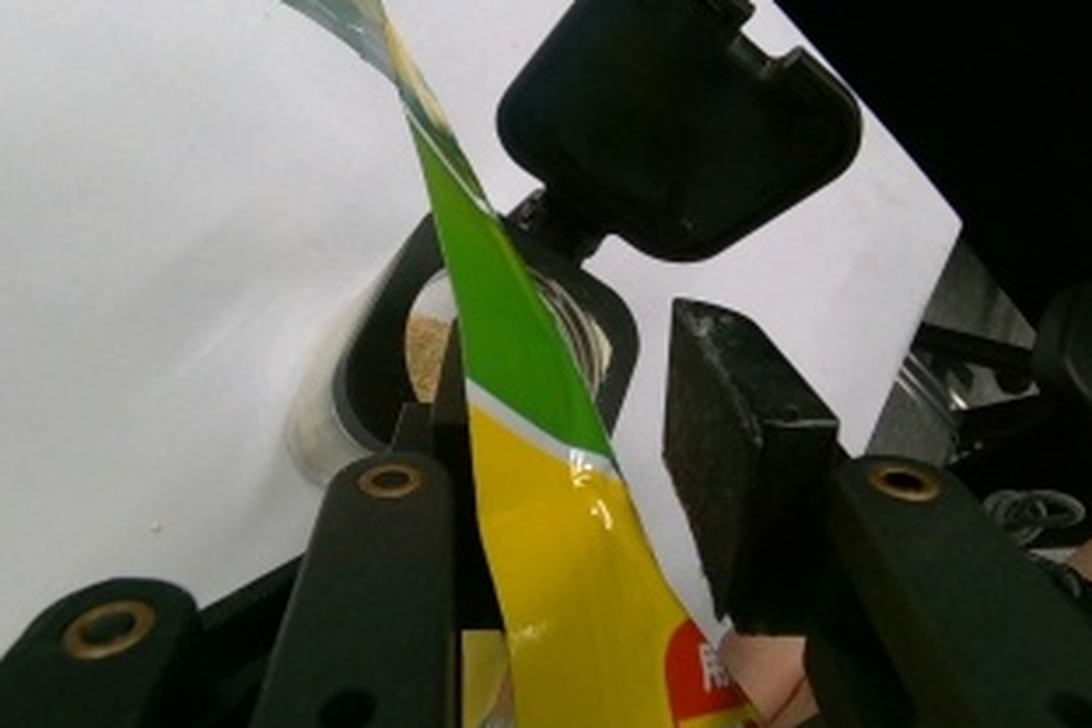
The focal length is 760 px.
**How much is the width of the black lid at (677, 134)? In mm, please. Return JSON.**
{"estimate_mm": 71}

